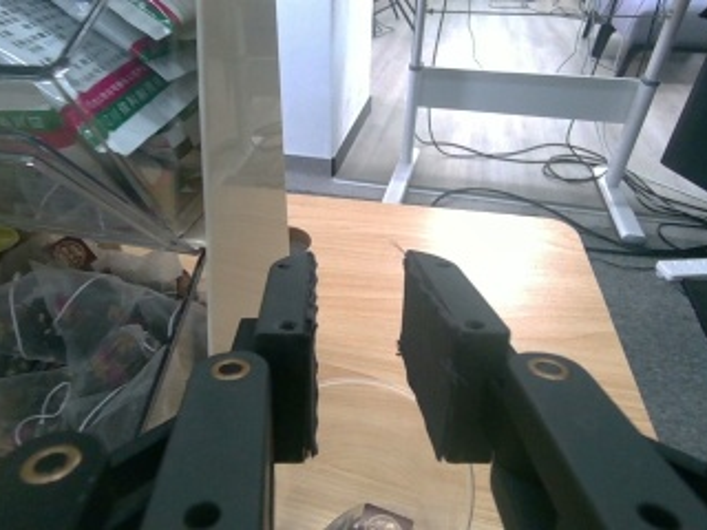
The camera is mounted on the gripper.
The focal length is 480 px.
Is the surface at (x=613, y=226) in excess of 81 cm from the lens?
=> yes
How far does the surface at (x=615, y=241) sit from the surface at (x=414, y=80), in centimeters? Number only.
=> 85.2
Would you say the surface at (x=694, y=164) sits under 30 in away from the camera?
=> no
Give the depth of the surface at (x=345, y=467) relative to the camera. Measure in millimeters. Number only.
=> 245
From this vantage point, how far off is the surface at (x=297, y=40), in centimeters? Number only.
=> 164.6
